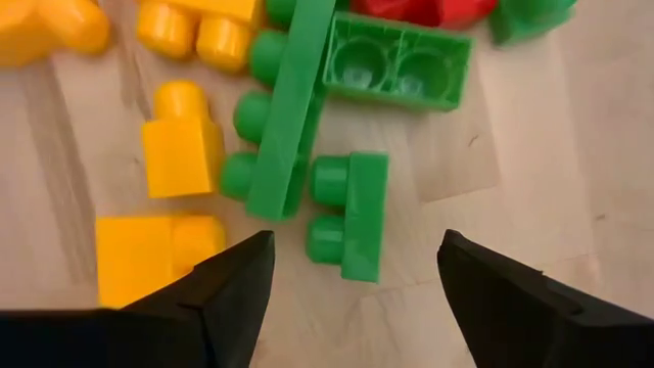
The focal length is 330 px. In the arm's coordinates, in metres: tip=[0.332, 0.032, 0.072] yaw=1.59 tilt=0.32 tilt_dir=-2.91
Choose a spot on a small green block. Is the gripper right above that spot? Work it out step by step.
Small green block: pixel (349, 216)
Going straight down, the gripper lands at: (357, 218)
Error right in the image ~ -0.003 m
Error up in the image ~ 0.001 m
Image right, in the arm's axes = (cos(yaw), sin(yaw)) = (cos(1.59), sin(1.59)) = (-0.019, 1.000)
Image up, in the arm's axes = (-sin(yaw), cos(yaw)) = (-1.000, -0.019)
Move = error right * image right + error up * image up = -0.003 * (-0.019, 1.000) + 0.001 * (-1.000, -0.019) = (-0.001, -0.003) m
New position = tip + move = (0.332, 0.032) + (-0.001, -0.003) = (0.331, 0.029) m
Distance to move = sqrt((-0.001)**2 + (-0.003)**2) = 0.003 m
Lined up (within 0.02 m)? 0.003 < 0.02, so yes
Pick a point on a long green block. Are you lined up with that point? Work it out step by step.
Long green block: pixel (287, 106)
Going straight down, the gripper lands at: (357, 218)
Error right in the image ~ -0.032 m
Error up in the image ~ 0.053 m
Image right, in the arm's axes = (cos(yaw), sin(yaw)) = (cos(1.59), sin(1.59)) = (-0.019, 1.000)
Image up, in the arm's axes = (-sin(yaw), cos(yaw)) = (-1.000, -0.019)
Move = error right * image right + error up * image up = -0.032 * (-0.019, 1.000) + 0.053 * (-1.000, -0.019) = (-0.052, -0.033) m
New position = tip + move = (0.332, 0.032) + (-0.052, -0.033) = (0.280, -0.001) m
Distance to move = sqrt((-0.052)**2 + (-0.033)**2) = 0.062 m
Lined up (within 0.02 m)? 0.062 >= 0.02, so no
